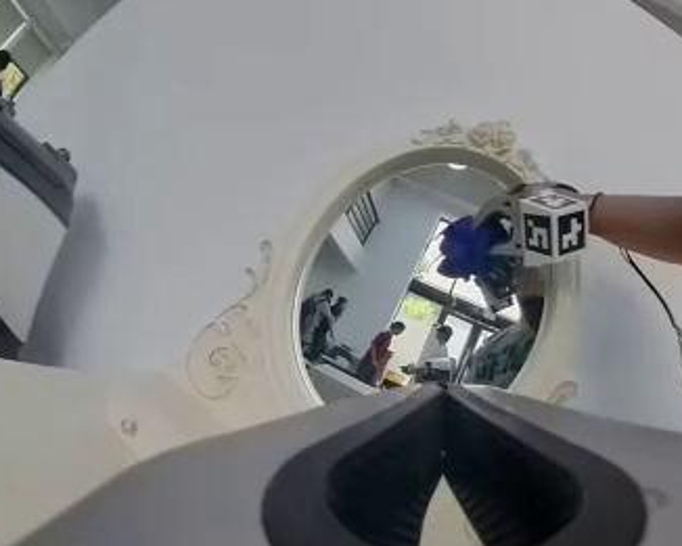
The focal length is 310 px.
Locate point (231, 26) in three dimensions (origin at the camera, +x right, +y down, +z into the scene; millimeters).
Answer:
(-462, -872, 985)

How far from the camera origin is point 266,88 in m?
0.807

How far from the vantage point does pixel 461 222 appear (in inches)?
19.34

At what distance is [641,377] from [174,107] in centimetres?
134.9

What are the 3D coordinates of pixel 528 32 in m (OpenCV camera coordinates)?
(0.535, -0.750, 0.683)

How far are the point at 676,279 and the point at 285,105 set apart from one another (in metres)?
1.013

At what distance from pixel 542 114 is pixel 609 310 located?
0.495 meters

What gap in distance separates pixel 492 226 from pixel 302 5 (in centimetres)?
108.9

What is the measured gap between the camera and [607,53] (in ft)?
1.967

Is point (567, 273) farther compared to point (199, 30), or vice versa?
point (199, 30)

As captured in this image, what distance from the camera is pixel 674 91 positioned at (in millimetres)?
509

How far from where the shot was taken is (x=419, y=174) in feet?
2.129

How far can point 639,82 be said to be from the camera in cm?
54.7

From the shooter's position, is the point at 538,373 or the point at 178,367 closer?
the point at 538,373

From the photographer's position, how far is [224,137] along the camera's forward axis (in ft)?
2.570

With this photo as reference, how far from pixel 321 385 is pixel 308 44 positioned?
925 millimetres

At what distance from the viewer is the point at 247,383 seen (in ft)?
1.866

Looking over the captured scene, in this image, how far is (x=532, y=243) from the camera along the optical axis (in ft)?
1.138

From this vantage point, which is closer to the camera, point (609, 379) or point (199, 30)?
point (609, 379)

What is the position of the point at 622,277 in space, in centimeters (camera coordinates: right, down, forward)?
(53.1, 2.5, 45.1)

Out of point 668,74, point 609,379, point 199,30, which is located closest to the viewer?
point 609,379

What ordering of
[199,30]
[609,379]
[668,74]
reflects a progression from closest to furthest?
[609,379]
[668,74]
[199,30]

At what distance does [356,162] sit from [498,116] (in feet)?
1.180
